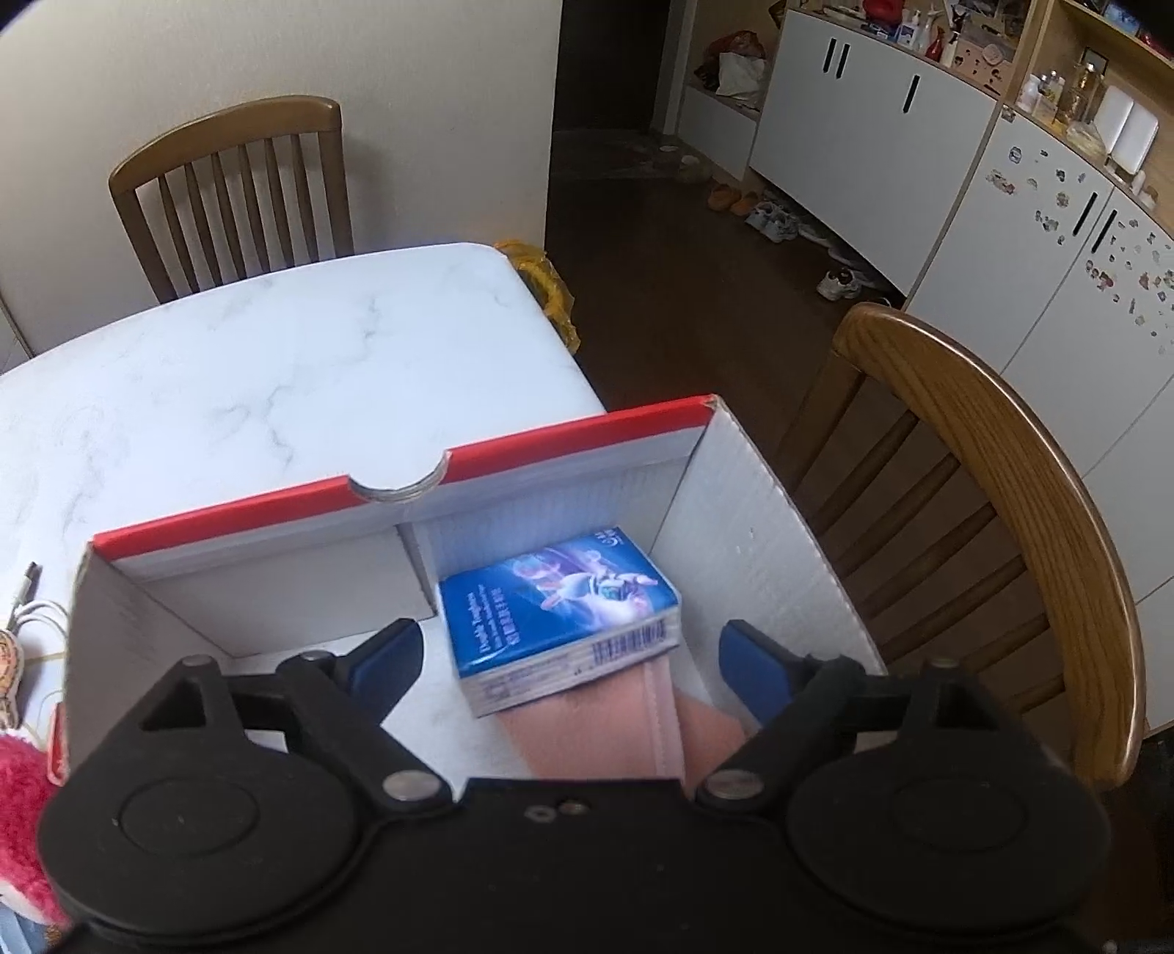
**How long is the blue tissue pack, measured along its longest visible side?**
~70 mm

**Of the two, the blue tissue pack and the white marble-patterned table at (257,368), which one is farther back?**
the white marble-patterned table

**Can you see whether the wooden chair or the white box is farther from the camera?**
the wooden chair

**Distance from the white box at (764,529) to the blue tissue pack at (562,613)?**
~65 mm

